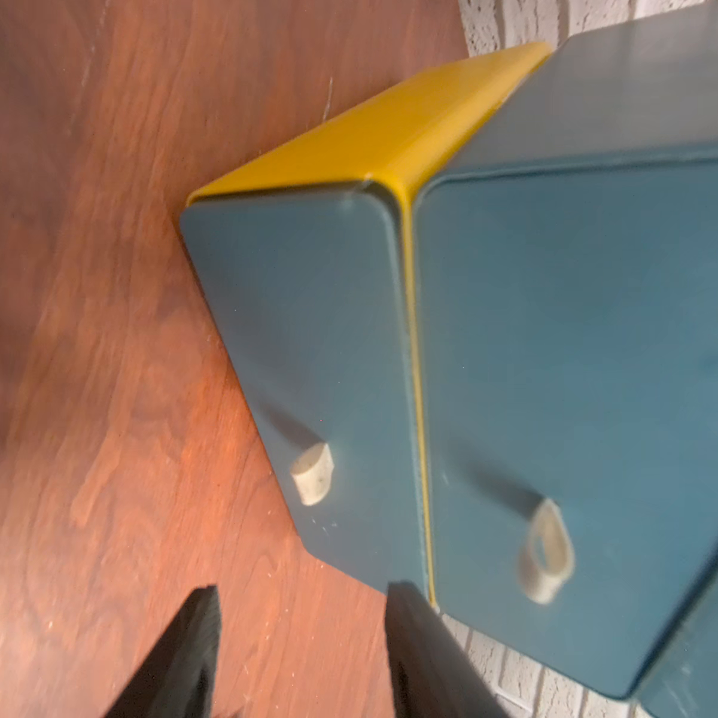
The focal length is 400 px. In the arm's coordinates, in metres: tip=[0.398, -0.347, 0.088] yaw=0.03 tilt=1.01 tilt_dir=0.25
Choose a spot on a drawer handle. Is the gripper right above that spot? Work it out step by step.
Drawer handle: pixel (544, 569)
Spot straight below the gripper: (134, 503)
Gap right in the image ≈ 0.035 m
Gap up in the image ≈ 0.003 m
Image right, in the arm's axes = (cos(yaw), sin(yaw)) = (cos(0.03), sin(0.03)) = (1.000, 0.030)
Image up, in the arm's axes = (-sin(yaw), cos(yaw)) = (-0.030, 1.000)
Move = gap right × image right + gap up × image up = 0.035 × (1.000, 0.030) + 0.003 × (-0.030, 1.000) = (0.035, 0.004) m
Target = tip + move = (0.398, -0.347) + (0.035, 0.004) = (0.433, -0.343) m
Length of the move = √(0.035² + 0.004²) = 0.035 m
Lined up (within 0.02 m)? 0.035 ≥ 0.02, so no
